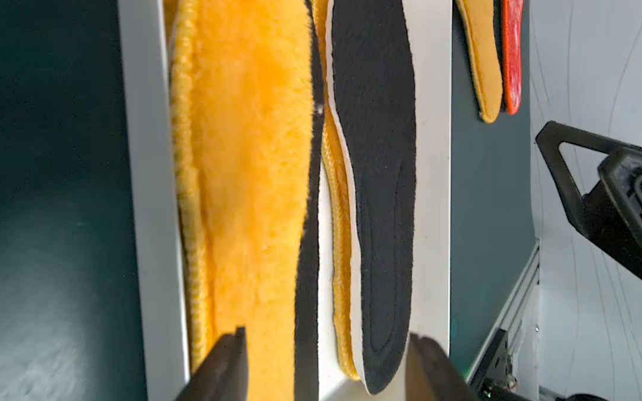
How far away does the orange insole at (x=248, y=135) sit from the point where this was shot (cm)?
12.9 centimetres
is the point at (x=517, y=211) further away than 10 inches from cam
Yes
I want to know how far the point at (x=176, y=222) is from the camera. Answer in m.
0.119 metres
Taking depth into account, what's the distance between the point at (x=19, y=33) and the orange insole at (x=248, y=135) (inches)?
2.6 inches
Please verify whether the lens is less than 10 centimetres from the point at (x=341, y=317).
No
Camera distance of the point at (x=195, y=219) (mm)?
120 millimetres
